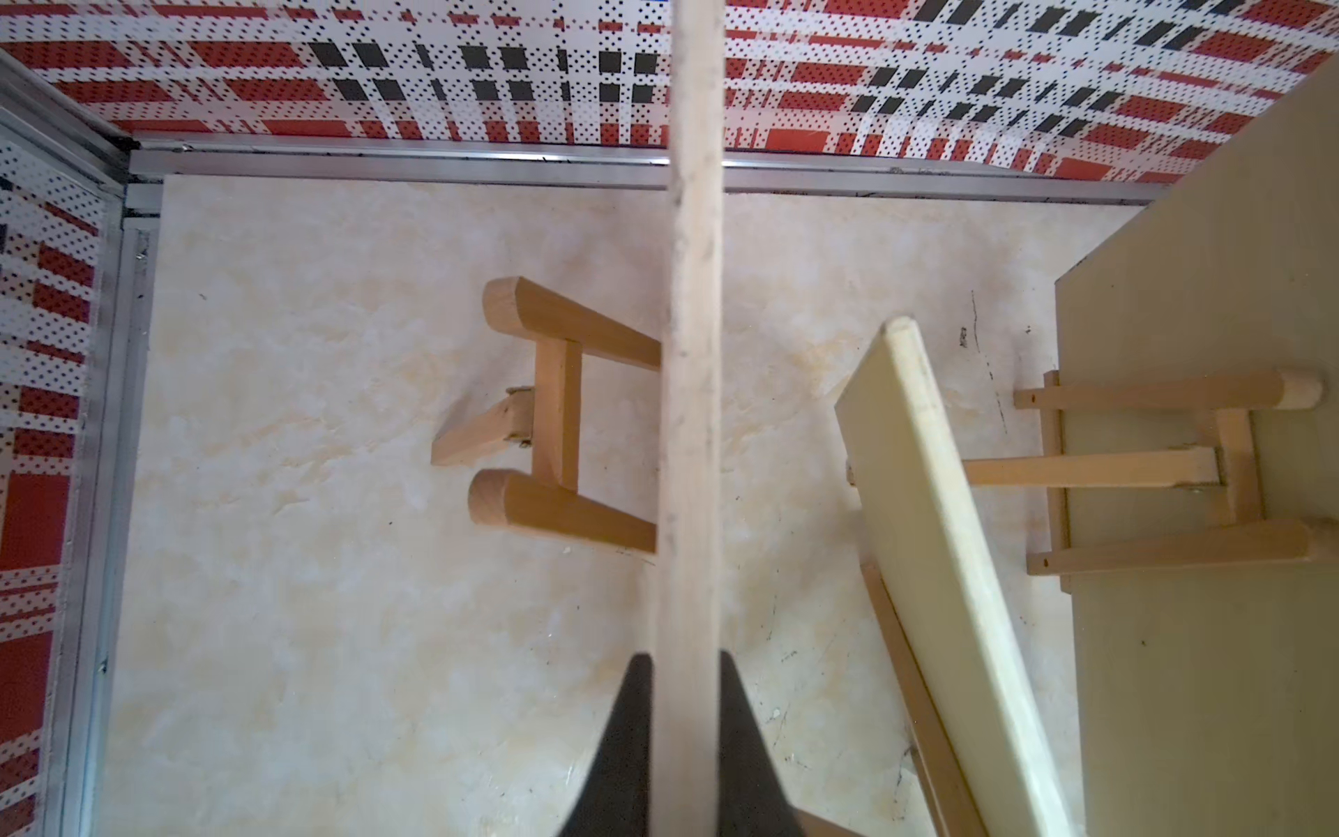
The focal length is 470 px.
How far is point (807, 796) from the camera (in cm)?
39.8
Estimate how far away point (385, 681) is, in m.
0.36
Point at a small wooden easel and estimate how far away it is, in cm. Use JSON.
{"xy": [532, 501], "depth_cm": 17.3}
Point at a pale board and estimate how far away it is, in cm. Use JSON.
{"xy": [1206, 652], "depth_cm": 27.8}
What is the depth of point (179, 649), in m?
0.34
